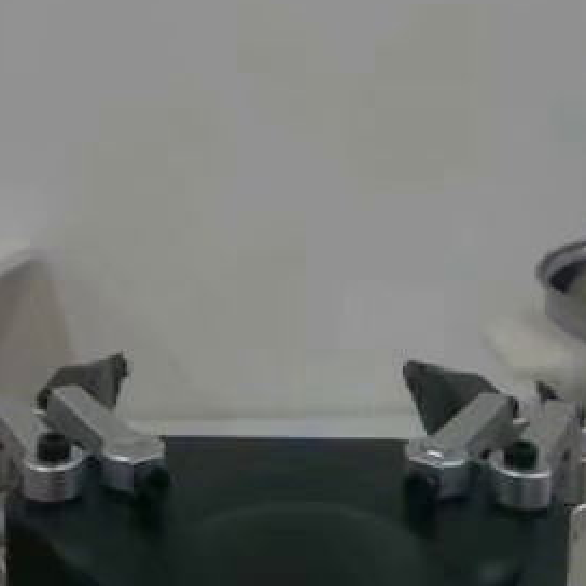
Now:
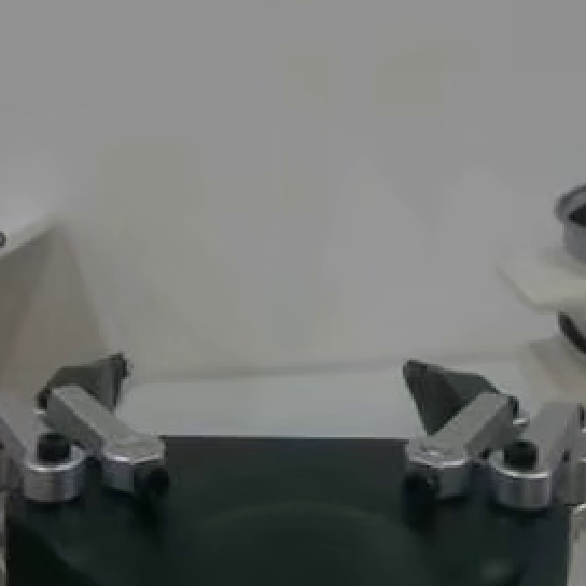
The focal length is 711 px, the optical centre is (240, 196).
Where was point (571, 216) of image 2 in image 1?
[552, 280]
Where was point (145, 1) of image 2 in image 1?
[135, 35]
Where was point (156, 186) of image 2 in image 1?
[137, 221]
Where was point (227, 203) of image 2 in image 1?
[208, 242]
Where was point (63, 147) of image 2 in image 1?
[45, 178]
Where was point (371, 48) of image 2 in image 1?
[359, 93]
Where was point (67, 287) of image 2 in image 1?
[43, 320]
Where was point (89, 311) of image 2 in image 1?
[63, 345]
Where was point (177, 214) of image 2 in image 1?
[158, 250]
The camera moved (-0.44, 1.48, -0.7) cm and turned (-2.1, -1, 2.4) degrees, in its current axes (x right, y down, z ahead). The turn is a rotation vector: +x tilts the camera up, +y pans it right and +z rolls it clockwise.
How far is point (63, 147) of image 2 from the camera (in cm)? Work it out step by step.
In image 1: (45, 178)
Lens distortion: small
Corrected for the turn = (45, 178) rotated by (2.1, 1, -2.4) degrees = (57, 160)
Shift in y = 160 - 147 = 13 px
Pixels from centre = 160 - 196 = -36 px
Depth = (focal length * move down - pixels from centre * move ahead) / shift = (711 * 1.48 - (-36) * (-0.7)) / 13 = (1052.28 - 25.2) / 13 = 1027.08 / 13 = 79.0 cm
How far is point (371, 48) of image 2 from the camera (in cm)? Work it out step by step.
In image 1: (359, 93)
Lens distortion: small
Corrected for the turn = (359, 93) rotated by (2.1, 1, -2.4) degrees = (368, 61)
Shift in y = 61 - 48 = 13 px
Pixels from centre = 61 - 196 = -135 px
Depth = (focal length * move down - pixels from centre * move ahead) / shift = (711 * 1.48 - (-135) * (-0.7)) / 13 = (1052.28 - 94.5) / 13 = 957.78 / 13 = 73.7 cm
